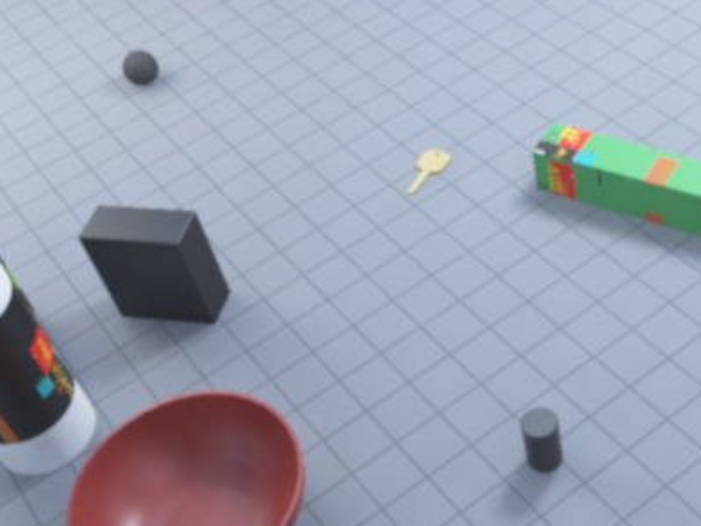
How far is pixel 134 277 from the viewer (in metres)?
0.916

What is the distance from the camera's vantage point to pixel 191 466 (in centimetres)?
82.6

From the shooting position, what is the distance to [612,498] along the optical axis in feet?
2.427

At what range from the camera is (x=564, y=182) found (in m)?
0.937

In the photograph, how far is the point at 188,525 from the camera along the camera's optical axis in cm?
79.8

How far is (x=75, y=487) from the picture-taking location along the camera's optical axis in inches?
30.63

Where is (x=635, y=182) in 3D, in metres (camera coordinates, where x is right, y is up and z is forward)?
(0.230, 0.065, 0.886)

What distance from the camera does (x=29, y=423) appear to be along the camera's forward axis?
827mm

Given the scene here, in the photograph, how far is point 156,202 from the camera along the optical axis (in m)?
1.061

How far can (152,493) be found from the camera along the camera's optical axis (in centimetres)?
81.6
